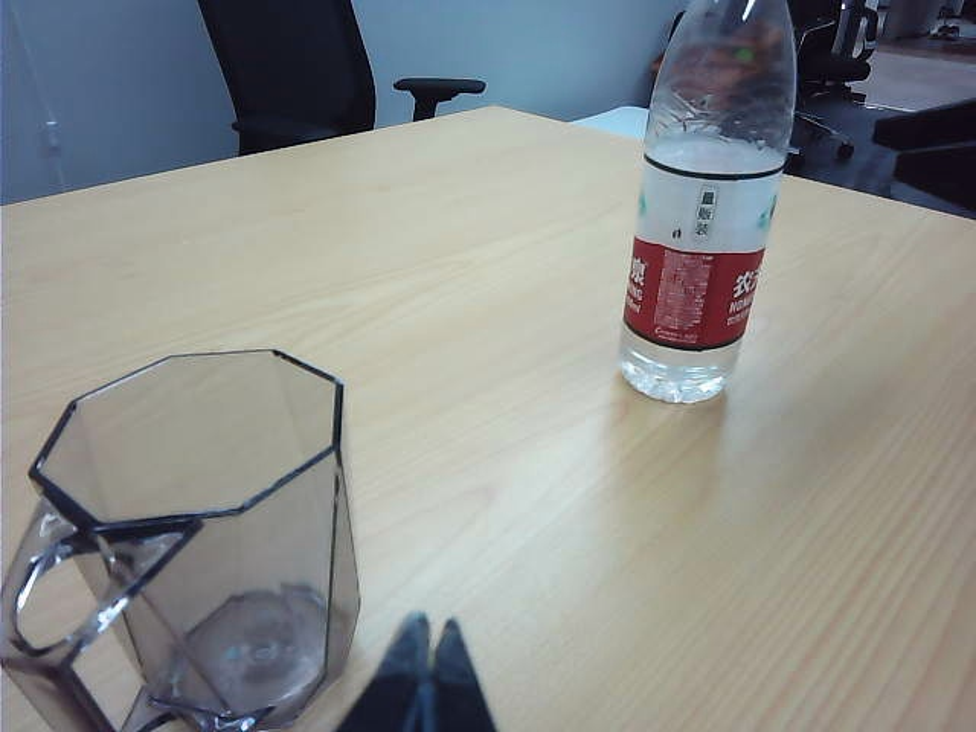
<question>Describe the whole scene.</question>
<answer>A transparent faceted mug and a partly filled plastic bottle with a red and white label stand on a pale wood-grain table. Dark office chairs and a bluish-grey wall are behind it, and the dark tips of a gripper poke in at the bottom edge.</answer>
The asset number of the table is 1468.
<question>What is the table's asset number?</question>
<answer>The table's asset number is 1468.</answer>
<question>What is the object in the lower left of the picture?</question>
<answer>It is a clear, grey-tinted mug with angular sides and a handle.</answer>
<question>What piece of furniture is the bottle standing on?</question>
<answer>a light wooden table</answer>
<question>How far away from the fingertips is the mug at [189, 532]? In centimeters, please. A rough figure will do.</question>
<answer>9 centimetres.</answer>
